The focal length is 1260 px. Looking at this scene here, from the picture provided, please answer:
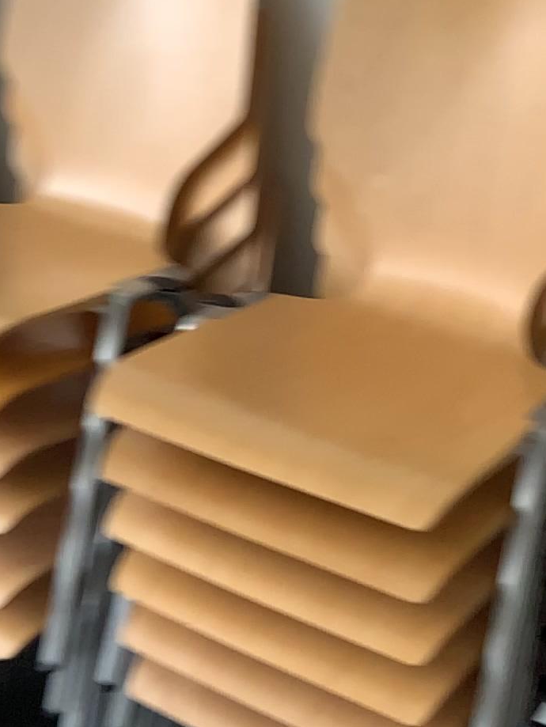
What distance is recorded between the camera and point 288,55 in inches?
67.0

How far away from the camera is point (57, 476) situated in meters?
1.59

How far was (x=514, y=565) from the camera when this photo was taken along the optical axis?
135cm

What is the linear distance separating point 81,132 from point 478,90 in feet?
2.04

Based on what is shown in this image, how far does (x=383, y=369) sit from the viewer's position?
1.40 m

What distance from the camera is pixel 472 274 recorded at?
1.53 meters

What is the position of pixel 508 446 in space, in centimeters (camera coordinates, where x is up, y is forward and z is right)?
(-8, 125, 23)

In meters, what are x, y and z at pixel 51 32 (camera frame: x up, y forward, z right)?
(0.48, 1.82, -0.32)

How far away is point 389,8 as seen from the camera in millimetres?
1501

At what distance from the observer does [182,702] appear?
60.4 inches

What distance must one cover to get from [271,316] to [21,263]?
345 mm

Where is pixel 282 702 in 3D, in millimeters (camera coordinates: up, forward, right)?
(-371, 1426, 12)

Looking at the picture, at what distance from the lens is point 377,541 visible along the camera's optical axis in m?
1.22

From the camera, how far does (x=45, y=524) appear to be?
5.25ft
